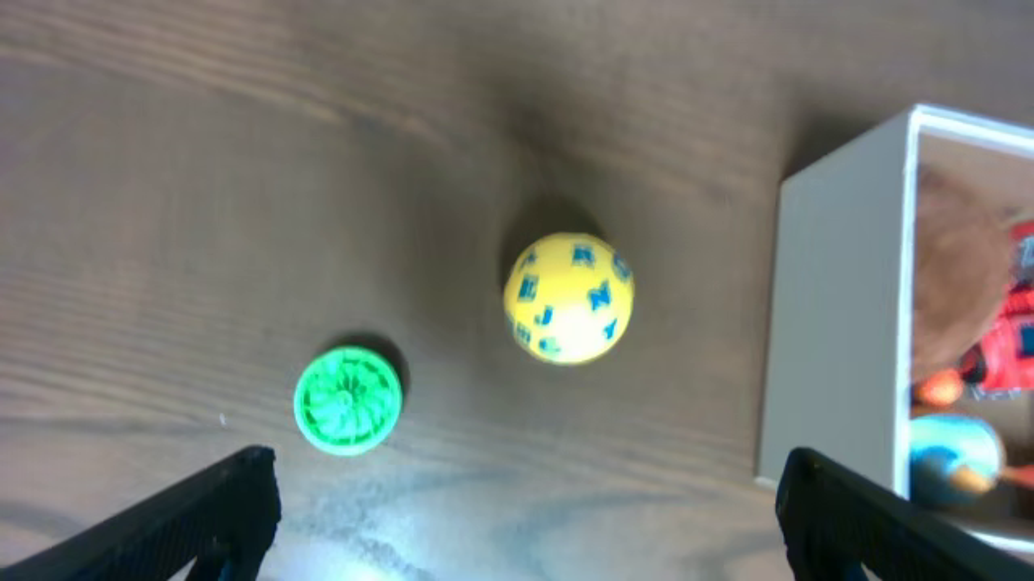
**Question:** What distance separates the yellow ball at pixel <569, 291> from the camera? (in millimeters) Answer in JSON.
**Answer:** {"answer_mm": 241}

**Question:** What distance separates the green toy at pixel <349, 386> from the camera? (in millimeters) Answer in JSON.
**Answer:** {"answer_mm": 260}

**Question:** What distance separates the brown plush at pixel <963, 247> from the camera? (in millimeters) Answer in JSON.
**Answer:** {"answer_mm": 247}

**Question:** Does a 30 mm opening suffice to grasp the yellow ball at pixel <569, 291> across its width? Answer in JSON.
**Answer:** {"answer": false}

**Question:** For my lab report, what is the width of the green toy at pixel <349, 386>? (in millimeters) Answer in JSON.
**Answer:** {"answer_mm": 53}

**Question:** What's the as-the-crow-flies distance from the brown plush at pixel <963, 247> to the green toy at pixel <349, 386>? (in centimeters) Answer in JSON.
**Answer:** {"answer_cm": 30}

